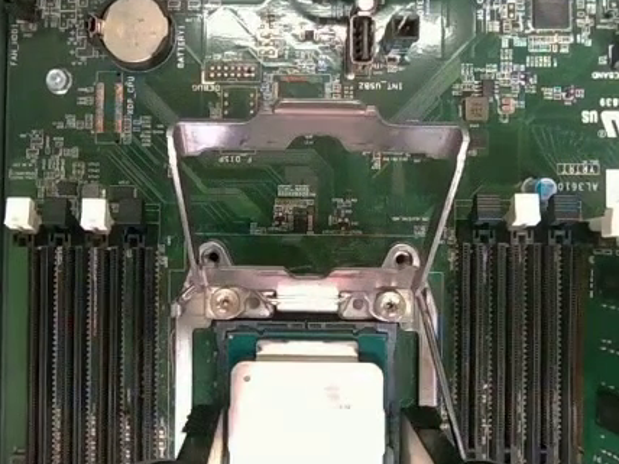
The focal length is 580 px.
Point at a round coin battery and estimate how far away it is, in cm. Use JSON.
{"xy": [135, 31], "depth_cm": 16.4}
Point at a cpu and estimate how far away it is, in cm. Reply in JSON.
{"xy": [305, 419], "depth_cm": 15.5}
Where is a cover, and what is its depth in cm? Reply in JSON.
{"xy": [320, 127], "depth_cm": 16.6}
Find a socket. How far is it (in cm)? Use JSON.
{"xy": [305, 328], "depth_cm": 16.3}
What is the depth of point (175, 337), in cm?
16.6
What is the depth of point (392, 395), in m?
0.164
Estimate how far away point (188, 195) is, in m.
0.168
